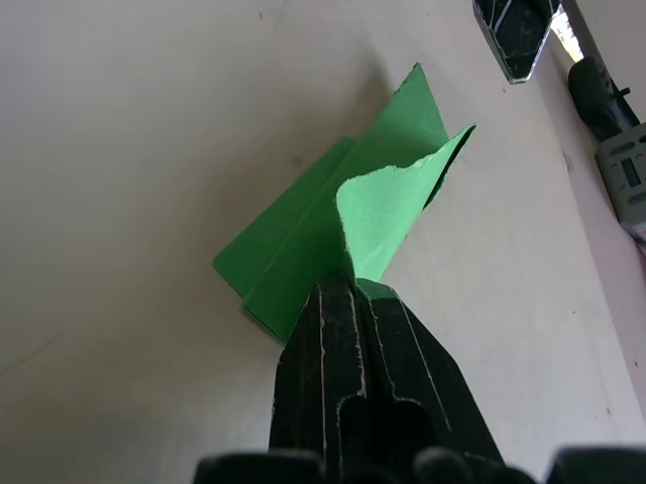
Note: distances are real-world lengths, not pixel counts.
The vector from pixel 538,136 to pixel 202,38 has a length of 0.260 meters.
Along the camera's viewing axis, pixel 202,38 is 0.109 meters out.
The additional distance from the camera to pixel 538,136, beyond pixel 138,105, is 0.196 meters.
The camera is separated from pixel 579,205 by 0.293 meters.
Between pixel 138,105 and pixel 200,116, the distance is 0.015 meters.
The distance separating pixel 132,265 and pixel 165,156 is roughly 0.027 meters.
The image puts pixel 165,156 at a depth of 0.089 meters.
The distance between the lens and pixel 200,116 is 0.099 meters.
